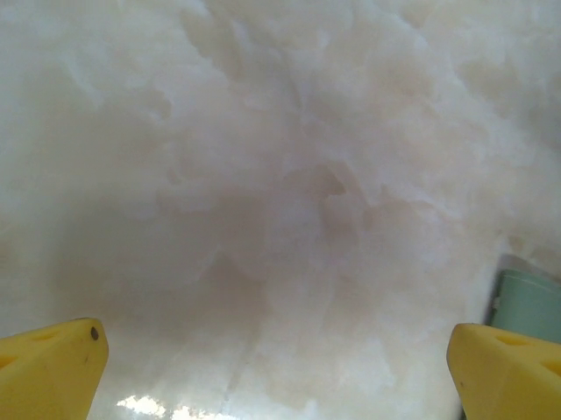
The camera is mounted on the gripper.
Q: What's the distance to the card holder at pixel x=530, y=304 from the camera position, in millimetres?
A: 147 mm
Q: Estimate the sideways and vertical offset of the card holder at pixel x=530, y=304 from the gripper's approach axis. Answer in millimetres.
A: right by 109 mm, down by 28 mm
